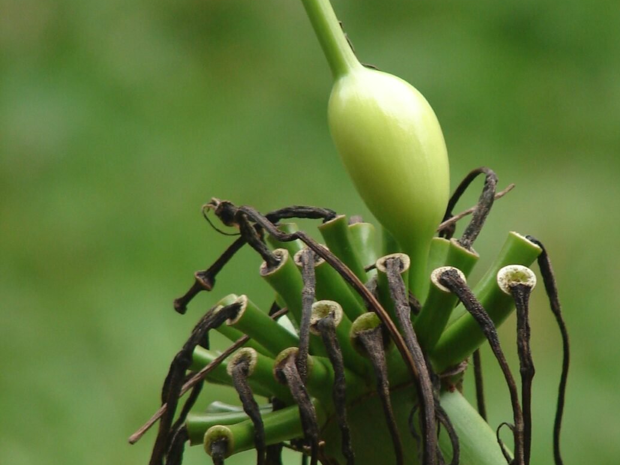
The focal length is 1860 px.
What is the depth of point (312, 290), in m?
0.315
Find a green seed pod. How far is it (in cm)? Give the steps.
Position in the image: (391, 153)
Opposite edges: (358, 67), (424, 270)
Size in pixels = √((424 - 358)² + (270 - 67)²) = 213 px
Actual size ≈ 3.7 cm
Depth = focal length · actual size / size in pixels = 1860 · 3.7 / 213 = 32.3 cm
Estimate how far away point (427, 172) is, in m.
0.324
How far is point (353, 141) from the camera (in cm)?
32.2
